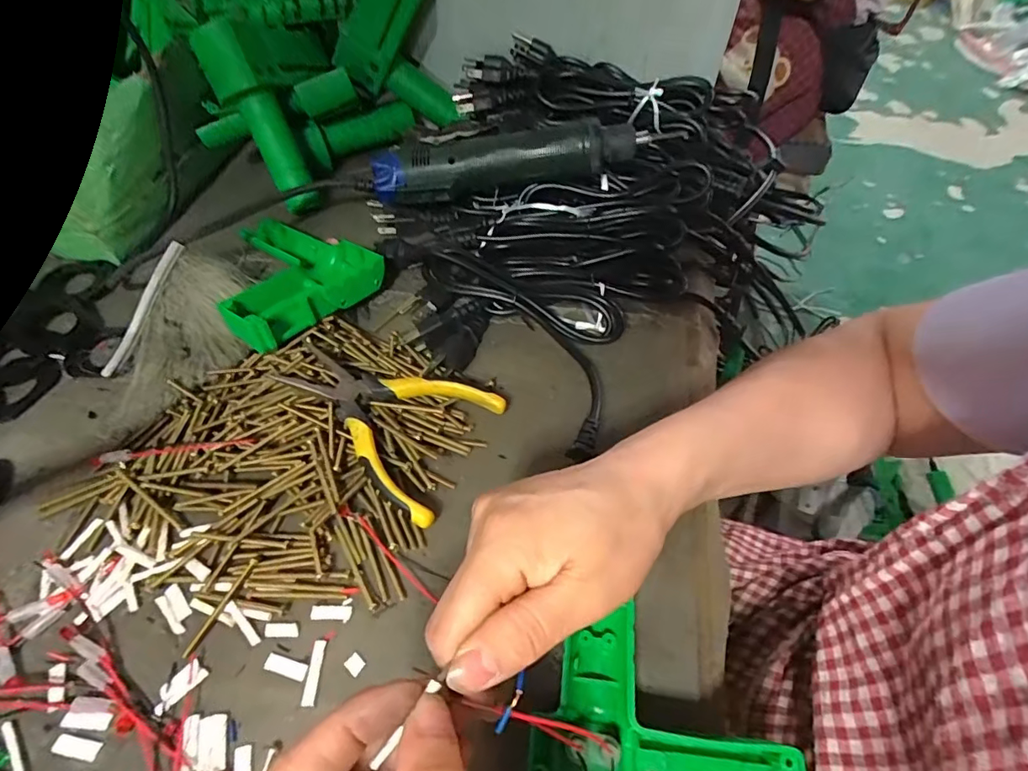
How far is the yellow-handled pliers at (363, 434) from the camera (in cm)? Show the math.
Edges: (281, 375), (428, 528)
Physical size across the view ≈ 14.2 cm
Apparent size = √((428 − 281)² + (528 − 375)²) = 212 px
Focal length ≈ 500 px
Depth = focal length × physical size ÷ apparent size = 500 × 14.2 ÷ 212 = 33.5 cm
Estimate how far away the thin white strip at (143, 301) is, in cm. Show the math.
Edges: (179, 242), (107, 378)
Physical size across the view ≈ 11.4 cm
Apparent size = √((179 − 107)² + (378 − 242)²) = 154 px
Depth = focal length × physical size ÷ apparent size = 500 × 11.4 ÷ 154 = 37.0 cm
